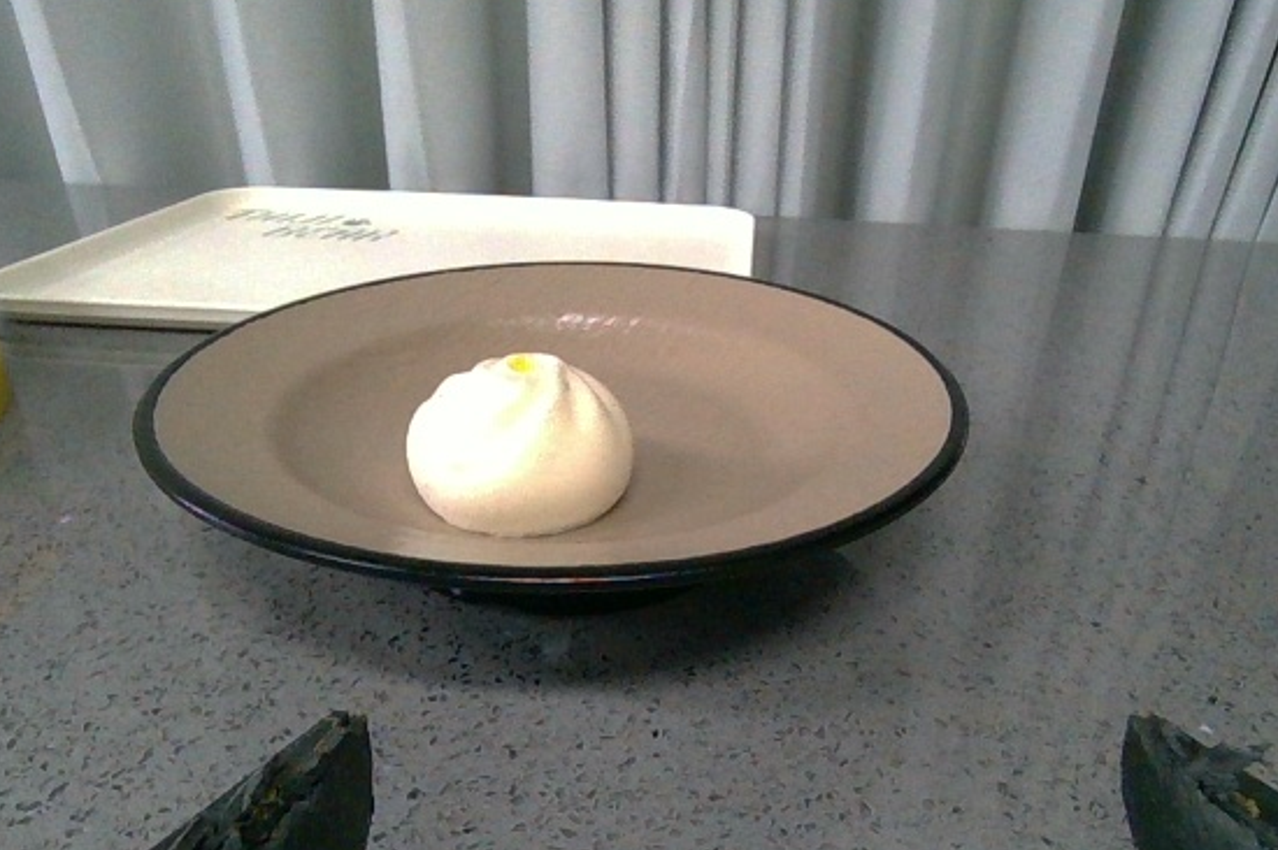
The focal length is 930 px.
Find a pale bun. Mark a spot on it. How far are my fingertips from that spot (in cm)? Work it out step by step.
Where the fingertips would meet: at (724, 742), depth ≈ 10.0 cm
Pale bun: at (517, 442), depth ≈ 21.8 cm
Ahead = object depth − fingertip depth = 21.8 − 10.0 = 11.8 cm
Right of the fingertips ≈ -4.0 cm
Down from the fingertips ≈ -4.4 cm
Distance = √(ahead² + right² + down²) = √(11.8² + (-4.0)² + (-4.4)²) = 13.2 cm
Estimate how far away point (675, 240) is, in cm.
59.0
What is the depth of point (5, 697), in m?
0.213
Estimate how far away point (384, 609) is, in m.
0.245
